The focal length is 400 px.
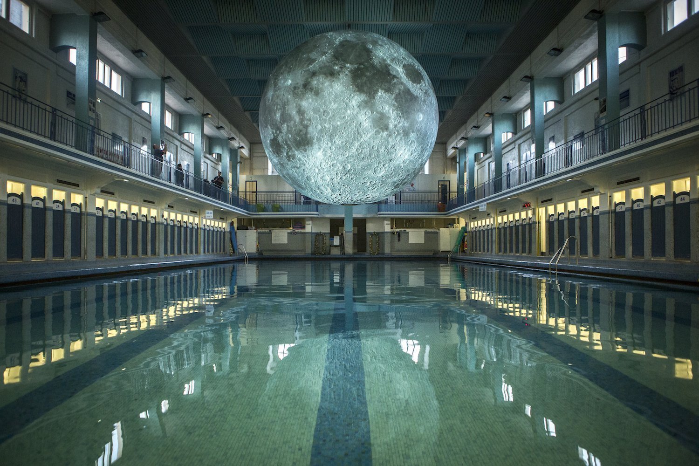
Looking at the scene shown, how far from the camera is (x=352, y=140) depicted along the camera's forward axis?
9.05 feet

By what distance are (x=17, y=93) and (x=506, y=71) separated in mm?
19554

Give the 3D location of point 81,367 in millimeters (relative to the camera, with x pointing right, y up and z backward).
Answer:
(-1850, -929, -2744)

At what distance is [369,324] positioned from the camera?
431 cm

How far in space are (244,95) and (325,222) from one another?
48.1 ft

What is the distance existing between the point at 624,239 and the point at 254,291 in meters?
12.8

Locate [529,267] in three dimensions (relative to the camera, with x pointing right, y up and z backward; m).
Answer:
(6.92, -1.33, -15.26)

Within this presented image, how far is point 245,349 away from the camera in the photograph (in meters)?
3.21

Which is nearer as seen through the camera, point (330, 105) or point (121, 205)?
point (330, 105)

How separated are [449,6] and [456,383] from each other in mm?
14109

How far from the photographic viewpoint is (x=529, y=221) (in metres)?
20.7

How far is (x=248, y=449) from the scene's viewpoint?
162 cm

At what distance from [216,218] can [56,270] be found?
58.2 feet

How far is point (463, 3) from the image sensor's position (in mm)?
13133

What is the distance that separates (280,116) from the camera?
9.52 ft

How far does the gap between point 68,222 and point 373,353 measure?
14476 millimetres

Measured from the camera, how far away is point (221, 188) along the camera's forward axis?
81.5 feet

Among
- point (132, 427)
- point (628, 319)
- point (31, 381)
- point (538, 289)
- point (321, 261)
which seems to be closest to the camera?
point (132, 427)

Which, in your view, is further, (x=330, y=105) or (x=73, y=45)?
(x=73, y=45)

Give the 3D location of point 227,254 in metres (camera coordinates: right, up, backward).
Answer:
(-8.88, -1.58, -28.94)

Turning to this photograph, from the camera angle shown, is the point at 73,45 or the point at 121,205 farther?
the point at 121,205

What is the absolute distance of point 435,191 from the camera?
32.5 metres

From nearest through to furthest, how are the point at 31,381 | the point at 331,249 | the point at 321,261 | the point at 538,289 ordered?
the point at 31,381
the point at 538,289
the point at 321,261
the point at 331,249
